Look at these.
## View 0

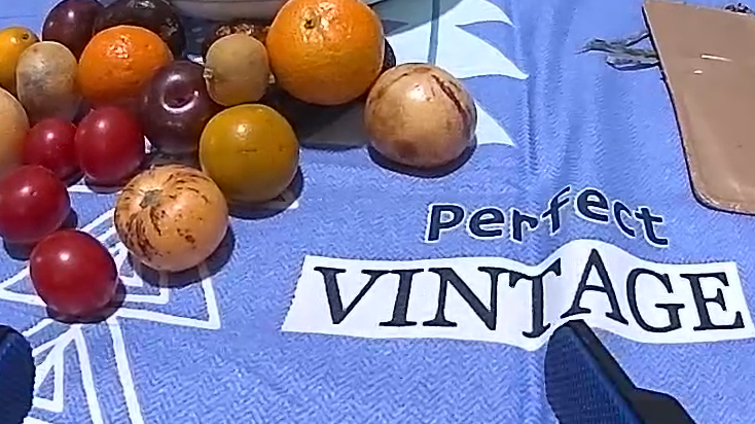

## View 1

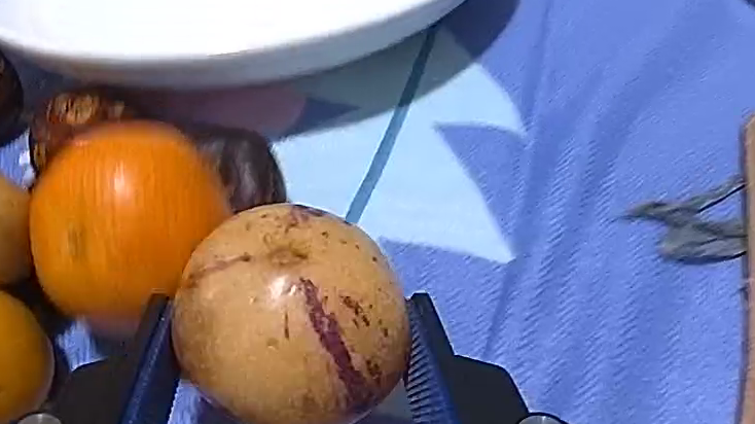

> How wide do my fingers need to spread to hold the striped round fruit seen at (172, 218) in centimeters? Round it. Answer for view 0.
approximately 4 cm
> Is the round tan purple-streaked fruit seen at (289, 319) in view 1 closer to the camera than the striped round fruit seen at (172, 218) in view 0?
yes
